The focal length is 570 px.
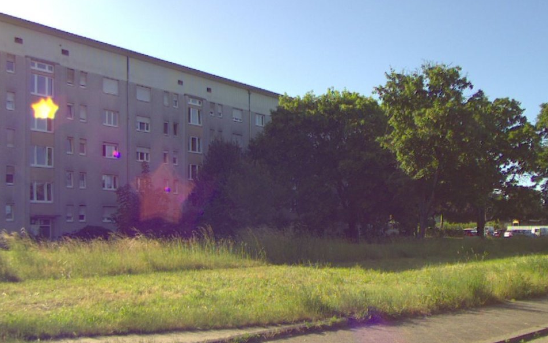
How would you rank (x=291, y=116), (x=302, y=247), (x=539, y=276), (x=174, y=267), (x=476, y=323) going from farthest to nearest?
(x=291, y=116), (x=302, y=247), (x=174, y=267), (x=539, y=276), (x=476, y=323)

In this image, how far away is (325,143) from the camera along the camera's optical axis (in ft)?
197

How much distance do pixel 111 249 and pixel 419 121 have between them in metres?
23.8

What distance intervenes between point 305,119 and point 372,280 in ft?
124

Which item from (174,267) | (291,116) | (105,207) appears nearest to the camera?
(174,267)

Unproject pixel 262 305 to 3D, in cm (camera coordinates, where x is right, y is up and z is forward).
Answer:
(-19, -204, 895)

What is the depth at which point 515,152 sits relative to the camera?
64.8 meters

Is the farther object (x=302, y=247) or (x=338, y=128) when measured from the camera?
(x=338, y=128)

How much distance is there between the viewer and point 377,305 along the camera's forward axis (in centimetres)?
919

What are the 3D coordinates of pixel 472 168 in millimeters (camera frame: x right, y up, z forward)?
(12408, 153, 37499)

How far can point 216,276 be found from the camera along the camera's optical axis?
41.0 ft

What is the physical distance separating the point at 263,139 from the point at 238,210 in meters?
14.1

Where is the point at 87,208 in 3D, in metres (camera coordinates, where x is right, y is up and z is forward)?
(-15.33, -2.91, 45.64)

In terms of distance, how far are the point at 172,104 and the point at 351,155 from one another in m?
17.7

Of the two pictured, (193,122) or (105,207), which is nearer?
(105,207)

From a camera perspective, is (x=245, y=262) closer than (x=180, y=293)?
No

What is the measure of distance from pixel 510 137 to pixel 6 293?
6147 cm

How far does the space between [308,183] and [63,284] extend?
131 ft

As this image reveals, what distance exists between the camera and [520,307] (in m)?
10.7

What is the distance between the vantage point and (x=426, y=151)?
3653 cm

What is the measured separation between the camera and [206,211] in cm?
3765

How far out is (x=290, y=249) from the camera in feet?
66.7

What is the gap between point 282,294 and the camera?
29.3ft
